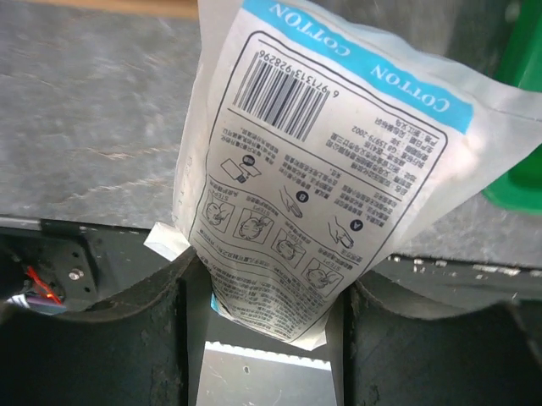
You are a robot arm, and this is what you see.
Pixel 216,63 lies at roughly 7.6 cm from the camera.
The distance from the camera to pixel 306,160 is 7.9 cm.
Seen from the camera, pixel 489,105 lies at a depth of 7.2 cm.
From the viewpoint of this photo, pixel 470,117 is 7.0 cm away.
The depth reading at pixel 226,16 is 7.2 cm.
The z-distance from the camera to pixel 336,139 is 7.5 cm.
